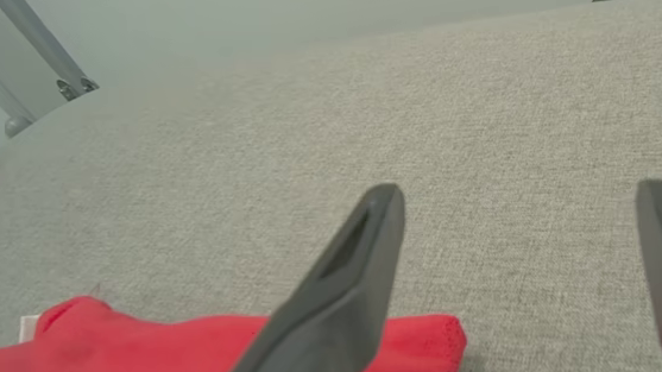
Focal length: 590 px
Q: Depth to the surface at 591,187, please.
[A] 12.5cm
[B] 7.3cm
[C] 21.4cm
[D] 36.6cm
A: C
Q: How far off is the surface at 632,142 from whoever took this picture?
[A] 9.6cm
[B] 22.1cm
[C] 14.6cm
A: B
Q: Estimate how far from the lens the surface at 430,351 is.
[A] 17.5cm
[B] 29.3cm
A: A
Q: What depth would a depth sensor at the camera report for the surface at 340,360?
[A] 22.6cm
[B] 37.4cm
[C] 8.3cm
[D] 13.7cm
A: C
Q: I need the actual distance from the surface at 340,360 to the surface at 245,11, not the on-screen one.
[A] 85.4cm
[B] 268.6cm
[C] 151.5cm
[D] 476.2cm
A: A
Q: what depth is the surface at 186,182 at
[A] 37.5cm
[B] 19.4cm
A: A
